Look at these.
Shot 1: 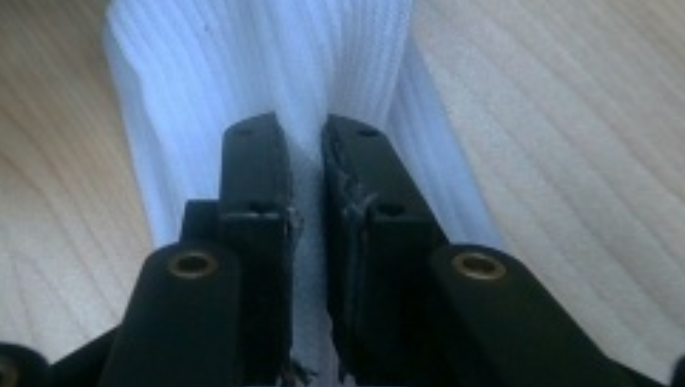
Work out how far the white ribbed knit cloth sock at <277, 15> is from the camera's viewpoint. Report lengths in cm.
Roughly 9.8 centimetres from the viewpoint.
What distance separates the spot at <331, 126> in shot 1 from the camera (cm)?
Around 9.7 centimetres.
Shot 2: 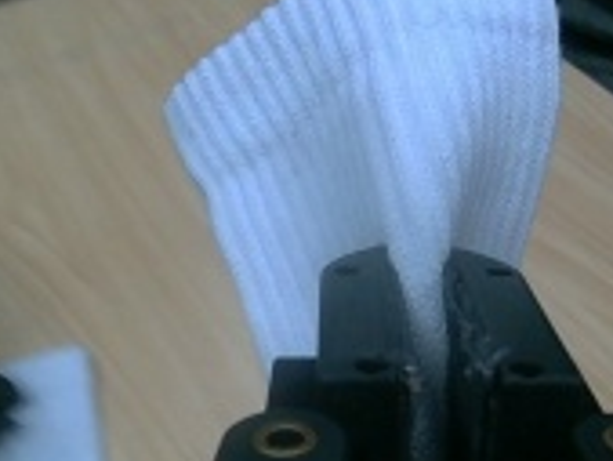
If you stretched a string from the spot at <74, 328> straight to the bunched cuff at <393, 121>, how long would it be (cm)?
Best guess: 29.0 centimetres.
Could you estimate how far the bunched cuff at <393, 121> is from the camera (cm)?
Its depth is about 10.3 centimetres.
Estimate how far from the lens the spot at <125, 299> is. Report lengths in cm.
Looks like 37.4 centimetres.
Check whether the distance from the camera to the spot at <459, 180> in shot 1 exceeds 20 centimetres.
no
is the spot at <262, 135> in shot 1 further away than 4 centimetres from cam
yes
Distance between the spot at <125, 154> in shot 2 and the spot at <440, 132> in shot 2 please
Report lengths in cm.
Just about 36.1 centimetres.
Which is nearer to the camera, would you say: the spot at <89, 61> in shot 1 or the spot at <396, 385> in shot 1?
The spot at <396, 385> in shot 1 is closest.
